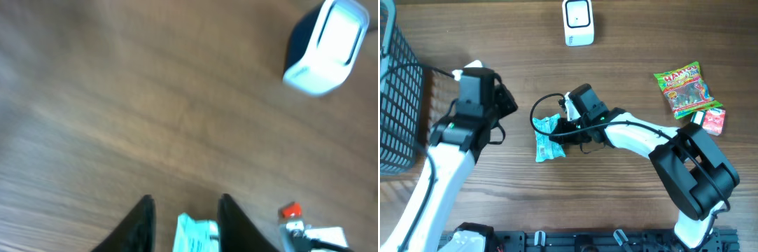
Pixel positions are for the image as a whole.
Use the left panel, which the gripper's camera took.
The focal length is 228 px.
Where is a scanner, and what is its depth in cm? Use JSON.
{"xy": [327, 45], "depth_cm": 33.9}
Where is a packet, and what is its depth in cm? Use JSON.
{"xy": [198, 236], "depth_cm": 25.8}
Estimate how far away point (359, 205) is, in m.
0.39
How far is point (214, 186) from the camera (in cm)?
30.3
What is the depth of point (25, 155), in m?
0.24
